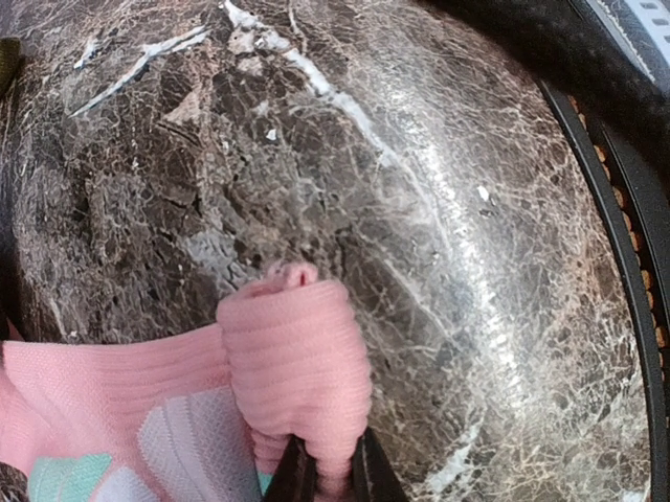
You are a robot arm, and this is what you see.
(1) Can you tell how far the point at (208, 80) is from the camera?
Solution: 119 mm
(2) Can you tell how far the point at (255, 369) is from the camera?
Solution: 76 mm
(3) Can you tell how far the point at (545, 462) is from the camera?
Solution: 93 mm
(4) Can you tell how far the point at (594, 309) is from the camera?
Solution: 98 mm
(5) Can you tell how far the point at (593, 250) is from the camera?
Solution: 100 mm
(6) Can you tell how far the point at (554, 165) is from the camera?
Solution: 104 mm
(7) how about the point at (484, 412), is it farther than 59 mm from the camera
Yes or no?
Solution: Yes
(8) How far off is the point at (208, 80) from the point at (484, 412)?
Solution: 149 mm
